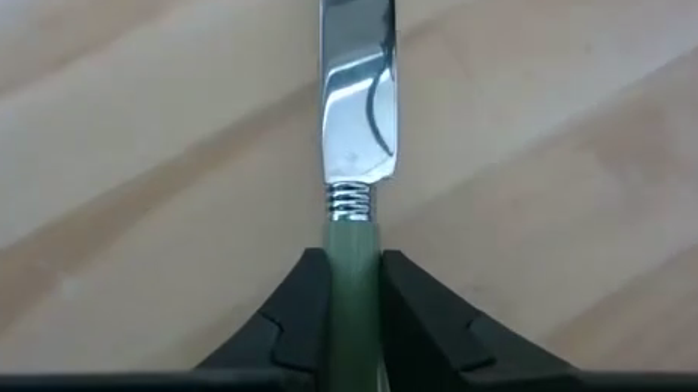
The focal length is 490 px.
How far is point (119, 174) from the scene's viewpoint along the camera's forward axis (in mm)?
135

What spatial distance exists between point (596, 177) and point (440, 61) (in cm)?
5.4

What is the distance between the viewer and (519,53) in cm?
14.6

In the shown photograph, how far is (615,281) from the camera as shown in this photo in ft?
0.44

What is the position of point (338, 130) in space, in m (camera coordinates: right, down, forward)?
(-0.003, -0.015, 0.113)

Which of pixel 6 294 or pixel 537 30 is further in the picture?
pixel 537 30

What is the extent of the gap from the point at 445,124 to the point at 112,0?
110 mm

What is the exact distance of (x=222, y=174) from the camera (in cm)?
13.6

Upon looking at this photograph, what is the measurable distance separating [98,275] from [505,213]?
113mm

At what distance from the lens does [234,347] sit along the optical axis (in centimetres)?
6.3

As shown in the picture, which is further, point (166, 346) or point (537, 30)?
point (537, 30)

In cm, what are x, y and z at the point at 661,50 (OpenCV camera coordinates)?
(9.0, -4.2, 14.7)

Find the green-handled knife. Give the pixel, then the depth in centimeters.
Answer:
(353,136), 11.3 centimeters

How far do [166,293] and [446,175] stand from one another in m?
0.08

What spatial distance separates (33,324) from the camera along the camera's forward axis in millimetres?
126

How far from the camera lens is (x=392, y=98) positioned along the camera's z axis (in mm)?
116

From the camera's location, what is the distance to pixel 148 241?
0.432 ft
